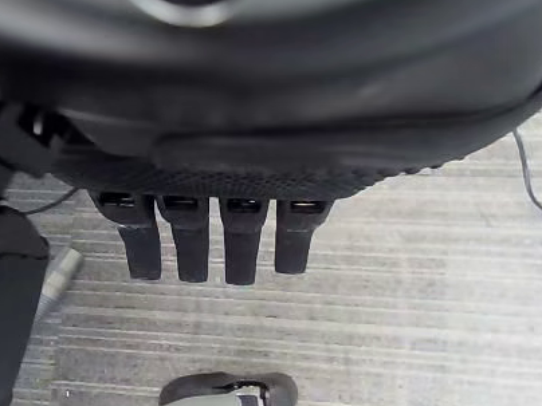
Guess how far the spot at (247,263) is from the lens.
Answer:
Maybe 18.2 centimetres.
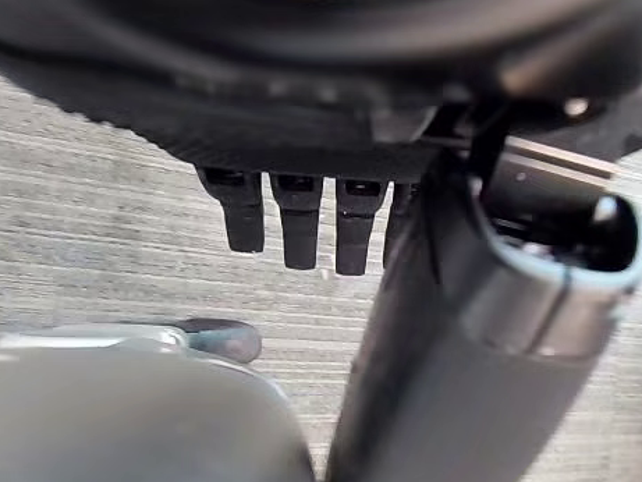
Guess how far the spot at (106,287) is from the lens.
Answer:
Maybe 58.8 centimetres.
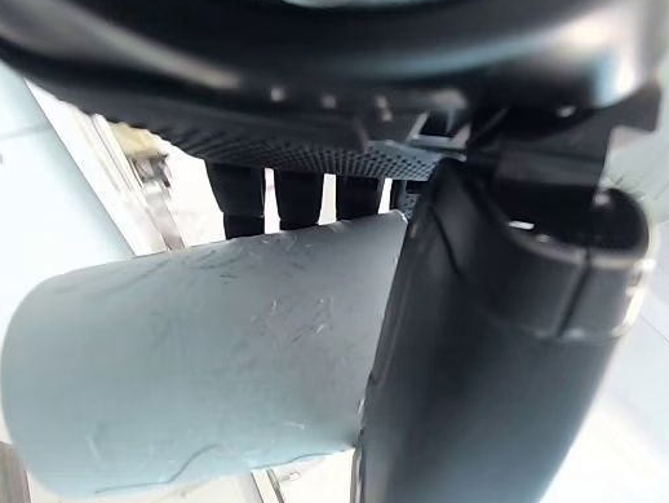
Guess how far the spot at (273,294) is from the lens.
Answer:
Maybe 10.6 centimetres.
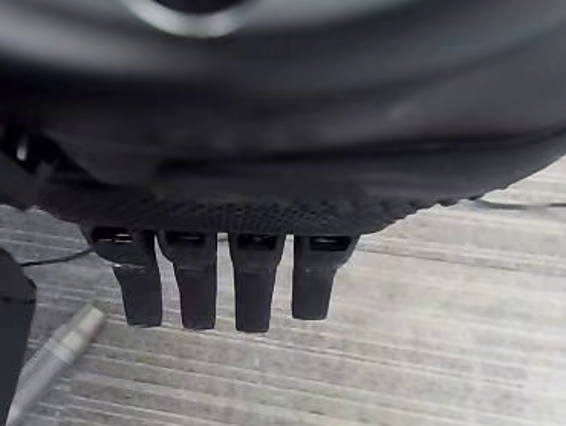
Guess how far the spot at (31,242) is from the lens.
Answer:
Maybe 66.6 centimetres.
